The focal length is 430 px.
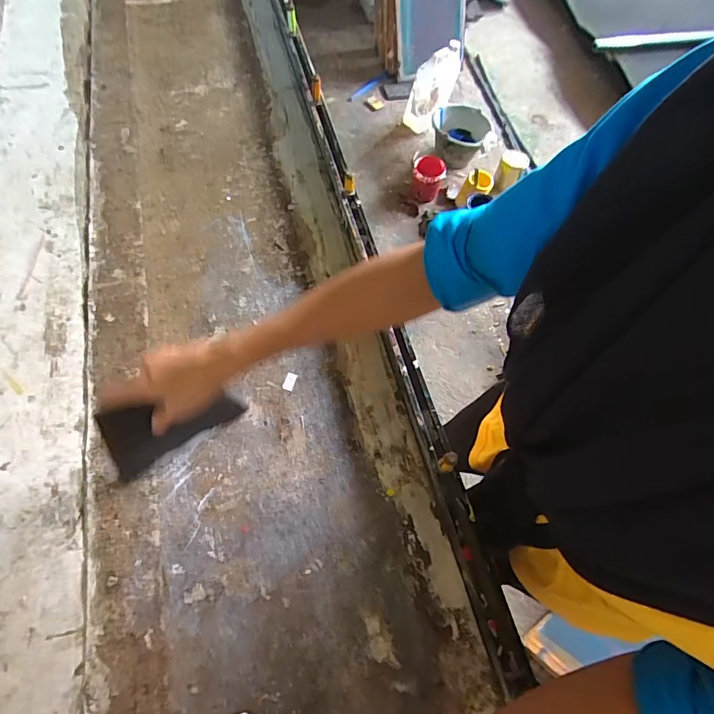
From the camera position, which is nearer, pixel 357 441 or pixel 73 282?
pixel 357 441

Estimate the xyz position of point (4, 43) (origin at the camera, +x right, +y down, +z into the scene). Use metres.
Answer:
(-0.658, -0.585, 0.808)

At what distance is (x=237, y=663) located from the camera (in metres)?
0.409

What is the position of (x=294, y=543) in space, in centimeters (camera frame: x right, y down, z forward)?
(-6.6, 19.7, 45.6)

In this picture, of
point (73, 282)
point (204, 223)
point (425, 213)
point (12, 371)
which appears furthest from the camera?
point (425, 213)

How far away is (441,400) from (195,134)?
1.006m

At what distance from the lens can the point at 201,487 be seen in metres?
0.479

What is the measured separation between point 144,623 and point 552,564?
0.399 m

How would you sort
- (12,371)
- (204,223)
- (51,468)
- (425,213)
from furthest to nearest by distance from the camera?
(425,213)
(204,223)
(12,371)
(51,468)

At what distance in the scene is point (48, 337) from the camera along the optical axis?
0.553 m

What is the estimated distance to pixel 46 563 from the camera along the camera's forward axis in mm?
437

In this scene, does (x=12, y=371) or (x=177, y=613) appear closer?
(x=177, y=613)

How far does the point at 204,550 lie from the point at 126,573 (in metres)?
0.077

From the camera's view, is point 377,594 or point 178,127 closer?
point 377,594

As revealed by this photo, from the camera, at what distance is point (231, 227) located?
25.57 inches

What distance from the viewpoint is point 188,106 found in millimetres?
771

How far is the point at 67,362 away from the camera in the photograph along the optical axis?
0.537 m

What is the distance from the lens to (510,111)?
225.5 centimetres

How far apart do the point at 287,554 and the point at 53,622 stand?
227mm

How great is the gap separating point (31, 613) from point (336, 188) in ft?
2.089

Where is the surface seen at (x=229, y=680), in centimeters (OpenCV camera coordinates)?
(-11.9, 30.1, 40.2)

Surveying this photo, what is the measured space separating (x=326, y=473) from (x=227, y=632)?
0.583 ft

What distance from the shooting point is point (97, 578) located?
43.2 centimetres
